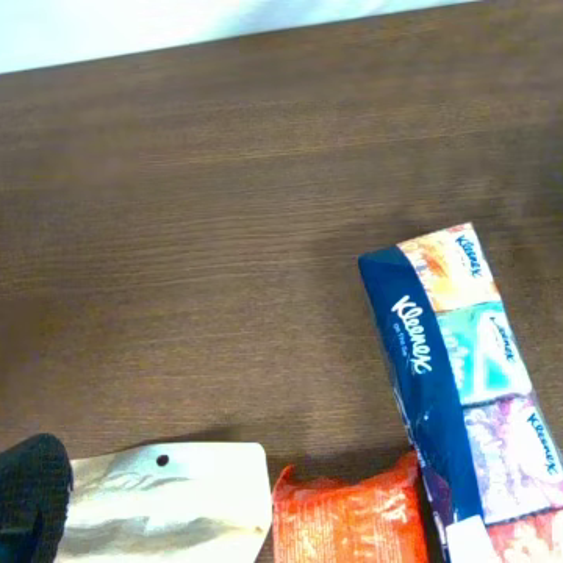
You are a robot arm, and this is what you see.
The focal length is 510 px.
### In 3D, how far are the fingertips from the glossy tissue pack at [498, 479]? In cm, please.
17.7cm

